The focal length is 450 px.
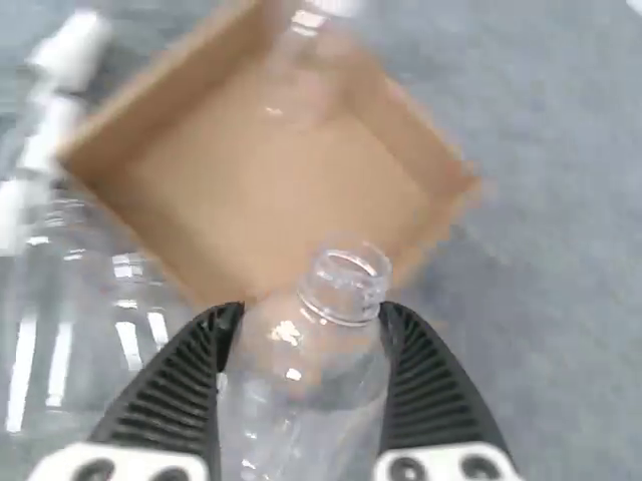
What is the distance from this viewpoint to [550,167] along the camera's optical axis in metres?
0.395

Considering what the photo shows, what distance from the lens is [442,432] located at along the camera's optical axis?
0.087 metres

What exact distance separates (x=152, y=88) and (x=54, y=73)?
60 millimetres

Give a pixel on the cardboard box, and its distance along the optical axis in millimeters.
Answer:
(262, 191), 319 millimeters

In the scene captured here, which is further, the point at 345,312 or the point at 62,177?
the point at 62,177

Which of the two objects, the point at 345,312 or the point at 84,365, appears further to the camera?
the point at 84,365

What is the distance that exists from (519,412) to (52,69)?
38.8cm

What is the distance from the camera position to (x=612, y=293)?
375 millimetres

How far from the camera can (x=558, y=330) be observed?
359mm

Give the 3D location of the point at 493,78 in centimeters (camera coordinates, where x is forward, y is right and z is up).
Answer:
(40.2, 14.4, 14.4)

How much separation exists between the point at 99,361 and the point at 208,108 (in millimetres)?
179

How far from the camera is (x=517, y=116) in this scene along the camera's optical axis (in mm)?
400

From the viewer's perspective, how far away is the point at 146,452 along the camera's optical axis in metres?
0.078

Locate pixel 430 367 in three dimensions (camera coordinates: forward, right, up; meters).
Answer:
(0.105, 0.023, -0.029)

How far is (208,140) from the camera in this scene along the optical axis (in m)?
0.316

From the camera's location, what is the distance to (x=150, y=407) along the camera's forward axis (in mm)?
88

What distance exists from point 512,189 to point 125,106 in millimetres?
296

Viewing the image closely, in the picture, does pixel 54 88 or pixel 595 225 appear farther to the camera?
pixel 595 225

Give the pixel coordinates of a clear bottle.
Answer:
(341, 291)
